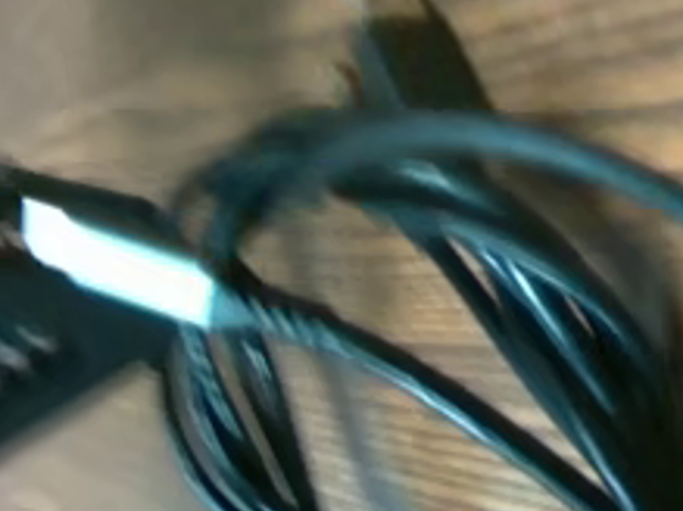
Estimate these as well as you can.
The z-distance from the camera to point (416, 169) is 16.5 centimeters.
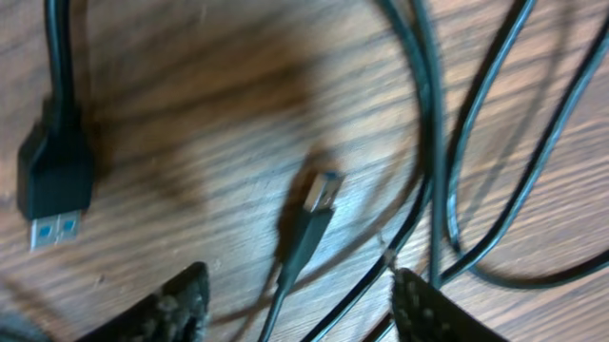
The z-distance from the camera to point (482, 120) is 11.1 centimeters.
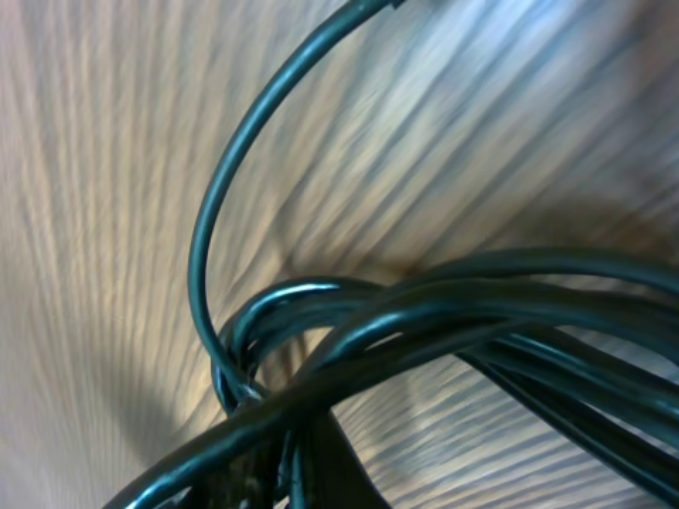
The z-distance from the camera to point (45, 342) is 27.3 centimeters.
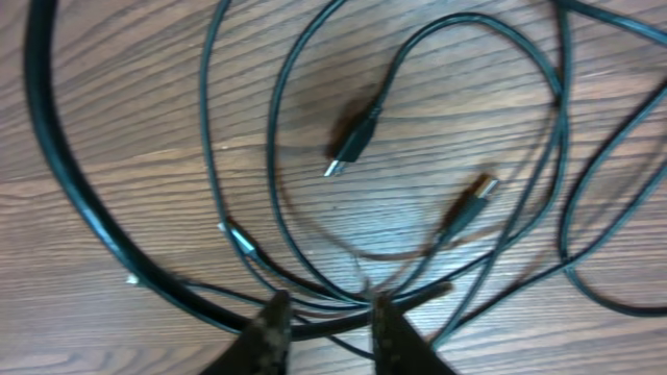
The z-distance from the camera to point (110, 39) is 18.6 centimeters.
